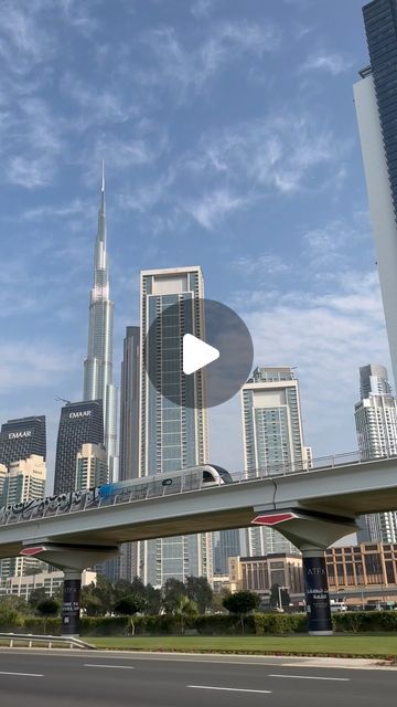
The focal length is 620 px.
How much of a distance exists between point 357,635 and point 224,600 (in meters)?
20.1

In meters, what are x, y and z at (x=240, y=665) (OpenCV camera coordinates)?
(1.55, 11.38, 22.69)

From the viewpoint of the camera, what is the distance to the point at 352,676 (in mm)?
18344

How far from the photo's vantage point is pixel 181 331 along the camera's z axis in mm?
58625

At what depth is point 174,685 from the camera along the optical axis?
55.2 feet

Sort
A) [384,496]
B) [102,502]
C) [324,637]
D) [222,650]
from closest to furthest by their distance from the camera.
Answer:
[222,650], [324,637], [384,496], [102,502]

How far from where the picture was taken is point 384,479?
41.2m

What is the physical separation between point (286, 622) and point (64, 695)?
124 ft

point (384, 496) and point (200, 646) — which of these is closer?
point (200, 646)

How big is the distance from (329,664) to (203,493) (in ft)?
91.4

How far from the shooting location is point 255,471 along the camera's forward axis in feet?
155

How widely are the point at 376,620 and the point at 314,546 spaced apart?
7298 millimetres

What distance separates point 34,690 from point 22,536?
166 ft

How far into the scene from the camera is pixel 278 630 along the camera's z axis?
4897 centimetres

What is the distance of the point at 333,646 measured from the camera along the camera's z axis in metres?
29.6

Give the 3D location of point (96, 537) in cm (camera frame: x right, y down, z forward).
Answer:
(-1029, 1852, 6266)

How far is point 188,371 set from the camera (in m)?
30.5

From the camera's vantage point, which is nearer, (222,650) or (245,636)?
(222,650)

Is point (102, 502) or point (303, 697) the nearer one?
point (303, 697)

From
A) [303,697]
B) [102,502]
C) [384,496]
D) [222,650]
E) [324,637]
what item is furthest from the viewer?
[102,502]

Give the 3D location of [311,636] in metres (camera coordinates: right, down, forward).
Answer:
(7.23, 18.09, 39.72)

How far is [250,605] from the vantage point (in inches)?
2216

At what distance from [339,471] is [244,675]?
25359 mm
